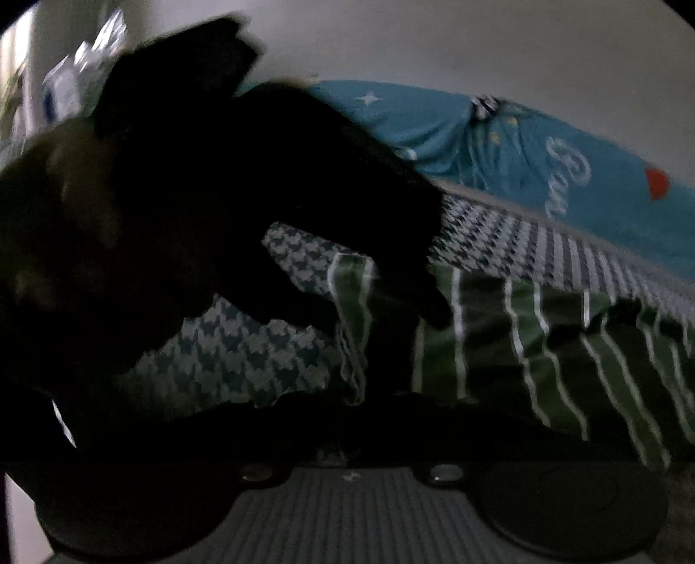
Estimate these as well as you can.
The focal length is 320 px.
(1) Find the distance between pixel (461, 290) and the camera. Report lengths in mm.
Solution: ~255 millimetres
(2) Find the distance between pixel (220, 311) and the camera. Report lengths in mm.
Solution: ~213 millimetres
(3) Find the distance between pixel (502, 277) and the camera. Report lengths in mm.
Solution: ~265 millimetres
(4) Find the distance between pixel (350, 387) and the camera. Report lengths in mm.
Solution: ~160 millimetres
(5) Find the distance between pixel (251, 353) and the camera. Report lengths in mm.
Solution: ~186 millimetres
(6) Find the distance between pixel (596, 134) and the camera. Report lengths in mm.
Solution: ~390 millimetres
